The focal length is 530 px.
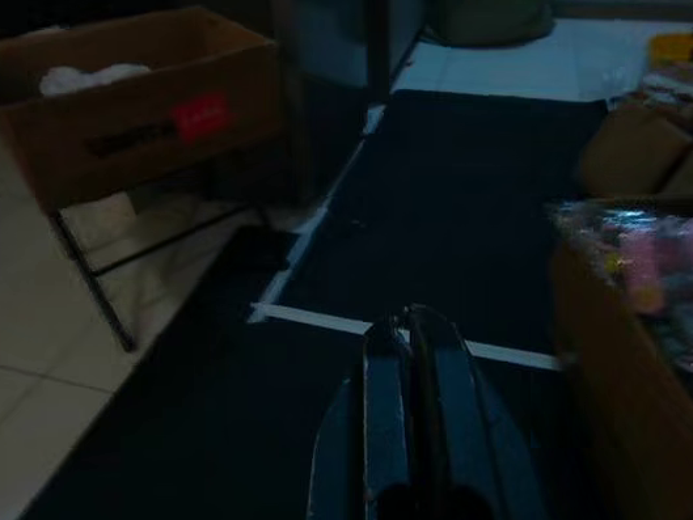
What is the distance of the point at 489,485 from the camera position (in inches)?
2.54

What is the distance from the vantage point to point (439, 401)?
0.073m

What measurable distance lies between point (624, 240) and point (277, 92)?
0.631 metres

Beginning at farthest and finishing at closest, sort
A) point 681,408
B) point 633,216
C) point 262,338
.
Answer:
point 262,338 → point 633,216 → point 681,408

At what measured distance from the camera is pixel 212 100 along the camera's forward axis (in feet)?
2.970

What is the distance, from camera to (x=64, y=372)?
112.1 centimetres

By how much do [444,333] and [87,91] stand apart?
853 millimetres

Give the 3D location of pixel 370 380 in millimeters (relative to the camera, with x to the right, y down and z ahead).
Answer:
(3, 17, 77)

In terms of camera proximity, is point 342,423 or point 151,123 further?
point 151,123

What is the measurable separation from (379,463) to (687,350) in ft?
2.341

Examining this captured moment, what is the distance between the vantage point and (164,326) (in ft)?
3.843

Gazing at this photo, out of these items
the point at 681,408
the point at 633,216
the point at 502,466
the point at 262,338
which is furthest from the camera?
the point at 262,338

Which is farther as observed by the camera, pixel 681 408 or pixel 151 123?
pixel 151 123

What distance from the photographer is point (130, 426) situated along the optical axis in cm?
98.7

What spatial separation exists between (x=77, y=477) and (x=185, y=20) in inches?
34.70

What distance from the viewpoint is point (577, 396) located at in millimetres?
895

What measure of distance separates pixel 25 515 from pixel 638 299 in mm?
985

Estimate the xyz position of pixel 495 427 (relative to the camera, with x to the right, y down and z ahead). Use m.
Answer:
(0.020, 0.023, 0.072)

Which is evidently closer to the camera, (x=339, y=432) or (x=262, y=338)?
(x=339, y=432)

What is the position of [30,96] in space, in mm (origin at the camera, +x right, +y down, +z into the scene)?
(-567, -294, 975)

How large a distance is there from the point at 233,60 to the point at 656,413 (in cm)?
80.8

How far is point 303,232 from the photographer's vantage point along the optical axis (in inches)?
53.79

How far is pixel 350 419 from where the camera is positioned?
7.4cm
